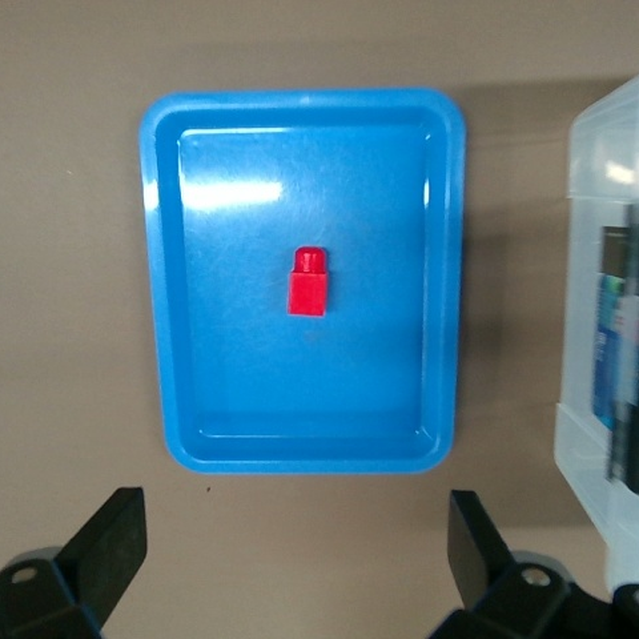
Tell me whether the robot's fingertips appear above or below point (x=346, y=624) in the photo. above
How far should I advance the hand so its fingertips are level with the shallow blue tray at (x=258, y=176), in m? 0.298
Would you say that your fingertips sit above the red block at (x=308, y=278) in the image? no
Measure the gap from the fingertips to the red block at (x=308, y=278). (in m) 0.288
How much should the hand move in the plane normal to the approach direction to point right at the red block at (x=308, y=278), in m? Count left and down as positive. (+0.008, -0.077)
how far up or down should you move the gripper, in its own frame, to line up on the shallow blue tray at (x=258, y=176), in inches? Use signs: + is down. -6.5
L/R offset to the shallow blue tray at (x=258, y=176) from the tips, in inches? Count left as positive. +2.0
